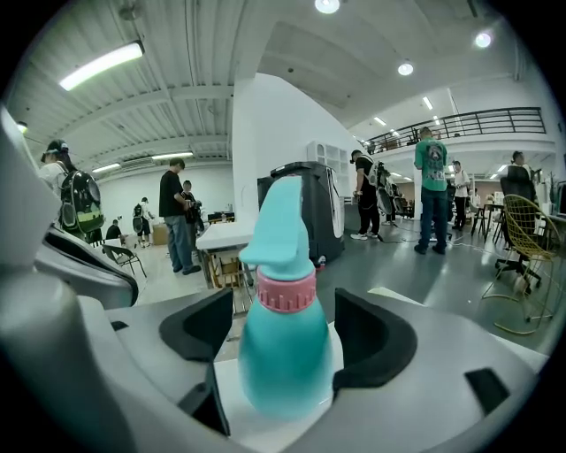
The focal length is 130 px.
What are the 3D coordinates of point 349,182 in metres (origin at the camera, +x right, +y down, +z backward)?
(1.547, -0.938, -2.760)

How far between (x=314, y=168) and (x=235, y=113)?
1.158 metres

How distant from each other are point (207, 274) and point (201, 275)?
1.421 meters

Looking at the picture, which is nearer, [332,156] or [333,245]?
[333,245]

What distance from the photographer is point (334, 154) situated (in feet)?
8.285

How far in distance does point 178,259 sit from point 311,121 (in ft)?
12.212

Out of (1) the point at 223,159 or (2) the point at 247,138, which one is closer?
(2) the point at 247,138

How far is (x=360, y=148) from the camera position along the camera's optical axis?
3.105m

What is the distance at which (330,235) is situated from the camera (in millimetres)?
1286

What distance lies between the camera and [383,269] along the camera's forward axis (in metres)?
1.078

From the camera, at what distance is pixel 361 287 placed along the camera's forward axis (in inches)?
35.05

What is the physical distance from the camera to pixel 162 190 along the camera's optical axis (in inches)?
56.72

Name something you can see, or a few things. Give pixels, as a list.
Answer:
- spray bottle (286,354)

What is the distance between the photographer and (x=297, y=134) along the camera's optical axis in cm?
233.9

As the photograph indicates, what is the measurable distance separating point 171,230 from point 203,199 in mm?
2774

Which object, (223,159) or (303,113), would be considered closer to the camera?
(303,113)

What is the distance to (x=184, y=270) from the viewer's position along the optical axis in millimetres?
1754

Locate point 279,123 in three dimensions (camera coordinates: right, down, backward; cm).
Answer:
(-4.3, -184.9, -211.3)
